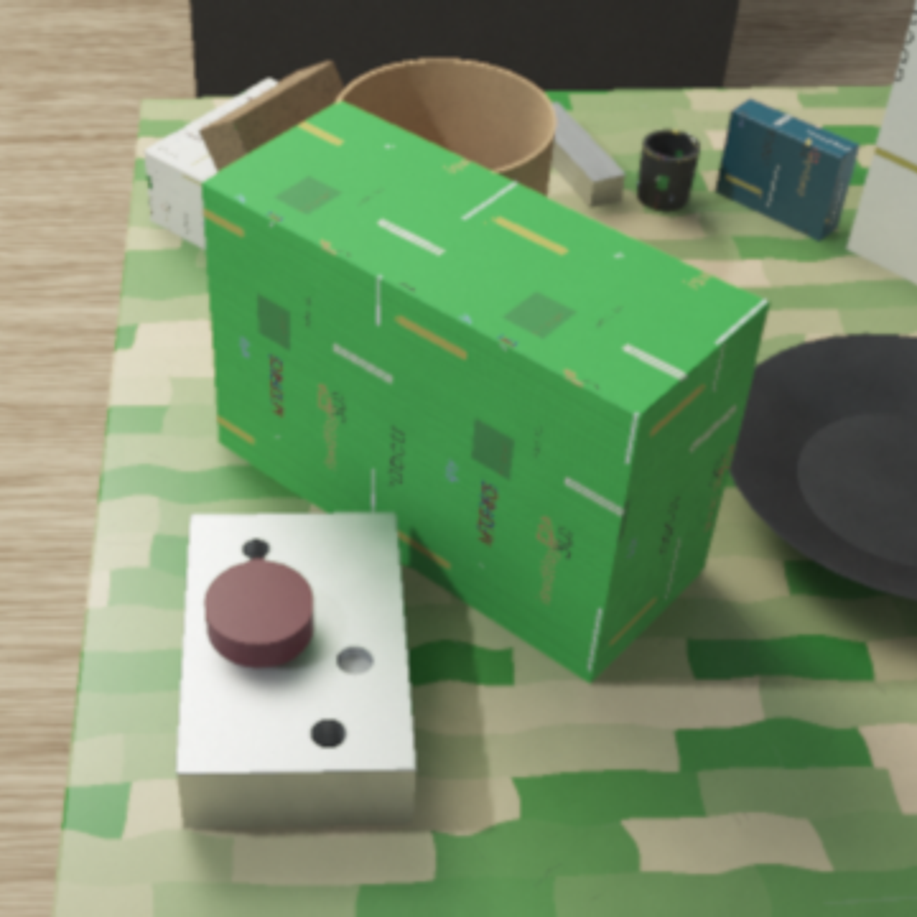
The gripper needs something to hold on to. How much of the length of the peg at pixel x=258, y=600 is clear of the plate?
Around 1.6 cm.

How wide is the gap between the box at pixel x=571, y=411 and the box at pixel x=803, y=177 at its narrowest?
Around 27.8 cm.

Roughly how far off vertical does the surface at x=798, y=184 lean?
Around 0°.

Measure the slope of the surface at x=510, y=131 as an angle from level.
Around 90°.

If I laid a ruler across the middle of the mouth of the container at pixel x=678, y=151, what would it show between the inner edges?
Around 3.0 cm.

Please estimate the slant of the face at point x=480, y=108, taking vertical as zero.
Around 0°.

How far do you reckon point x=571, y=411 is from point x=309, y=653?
Around 15.5 cm.

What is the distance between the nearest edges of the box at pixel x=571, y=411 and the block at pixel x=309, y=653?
Around 0.6 cm.

